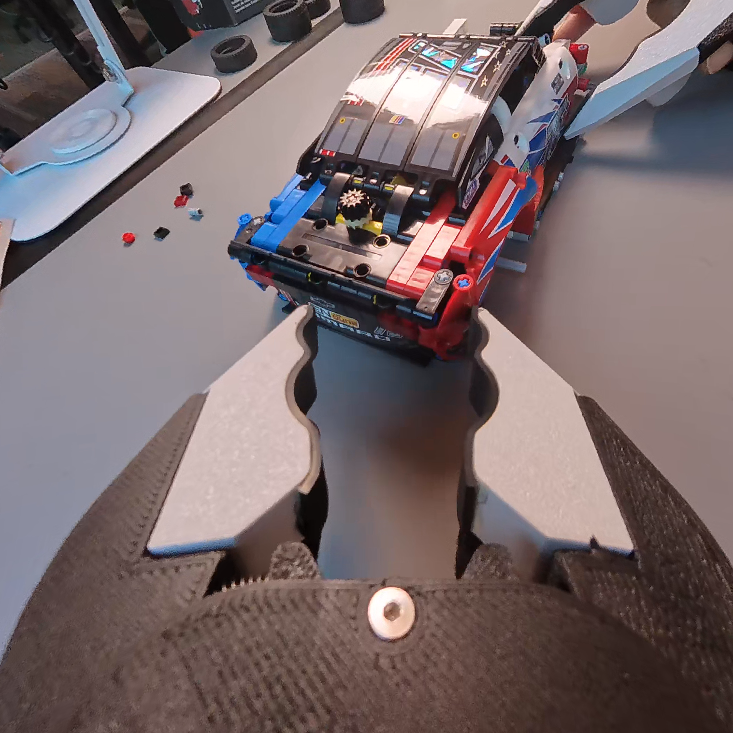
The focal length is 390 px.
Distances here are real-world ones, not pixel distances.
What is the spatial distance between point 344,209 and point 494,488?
12.5 centimetres

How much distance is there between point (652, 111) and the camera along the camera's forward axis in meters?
0.219

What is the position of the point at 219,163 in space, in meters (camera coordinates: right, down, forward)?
(-0.112, -0.159, 0.304)

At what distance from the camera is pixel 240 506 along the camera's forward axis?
0.231 ft

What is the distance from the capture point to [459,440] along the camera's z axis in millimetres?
161

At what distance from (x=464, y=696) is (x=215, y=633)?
3.1cm

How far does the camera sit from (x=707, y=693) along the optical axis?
0.046 metres

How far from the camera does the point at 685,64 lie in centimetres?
17.0

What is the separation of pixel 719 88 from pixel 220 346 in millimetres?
337

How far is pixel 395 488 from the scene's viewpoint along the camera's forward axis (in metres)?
0.160

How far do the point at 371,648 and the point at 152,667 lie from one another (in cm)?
2.5

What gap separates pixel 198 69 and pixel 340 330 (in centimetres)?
38.9

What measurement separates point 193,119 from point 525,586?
42.5 cm

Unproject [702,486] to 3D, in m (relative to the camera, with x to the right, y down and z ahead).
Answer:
(0.120, 0.042, 0.131)

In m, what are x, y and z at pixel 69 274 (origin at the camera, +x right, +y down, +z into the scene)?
(-0.201, -0.065, 0.280)

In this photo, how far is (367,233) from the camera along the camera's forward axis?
160 mm

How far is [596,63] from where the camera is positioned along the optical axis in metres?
0.253

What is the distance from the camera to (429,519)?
151mm
